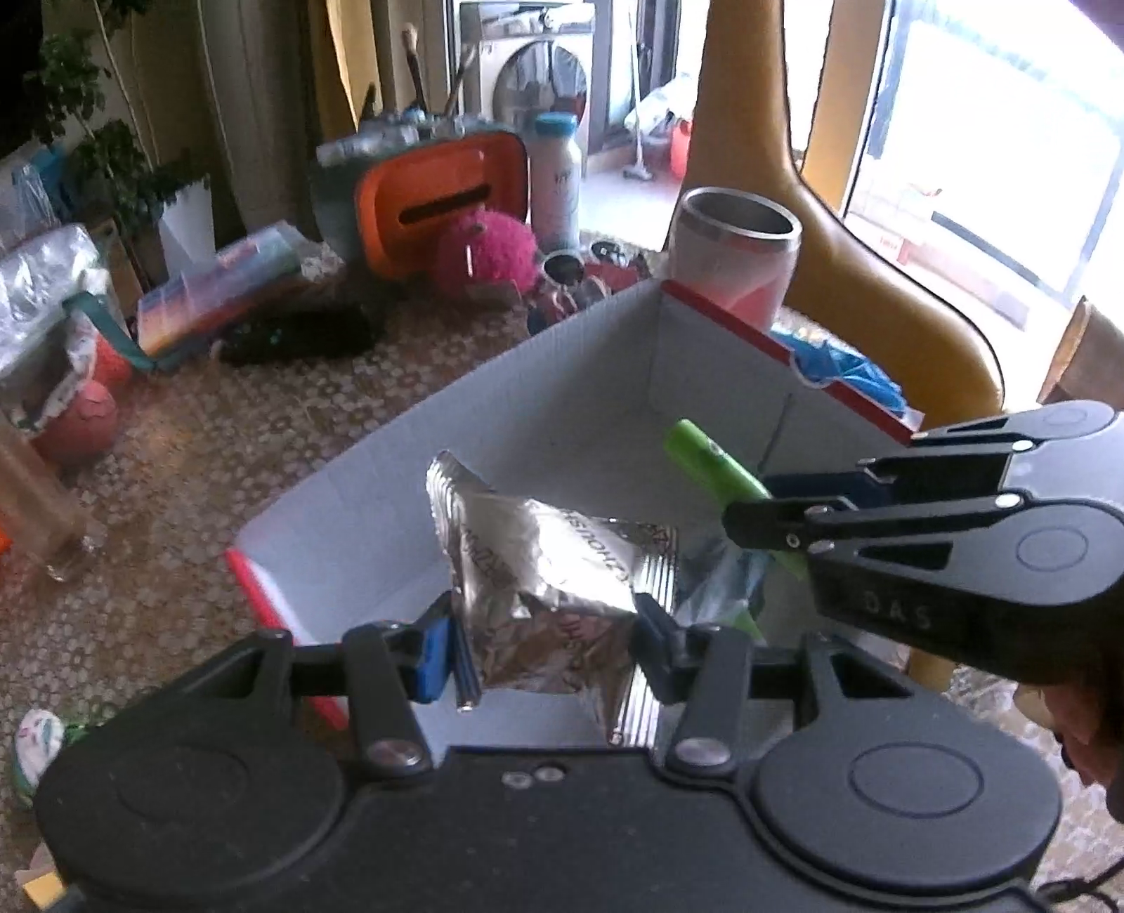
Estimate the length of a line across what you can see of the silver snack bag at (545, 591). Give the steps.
Real size ~ 5.4 cm
Opposite edges: (512, 688), (573, 511)
Apparent size = sqrt((573 - 512)**2 + (688 - 511)**2) = 187 px
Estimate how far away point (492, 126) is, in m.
0.408
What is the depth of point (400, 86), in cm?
112.3
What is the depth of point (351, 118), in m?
1.039
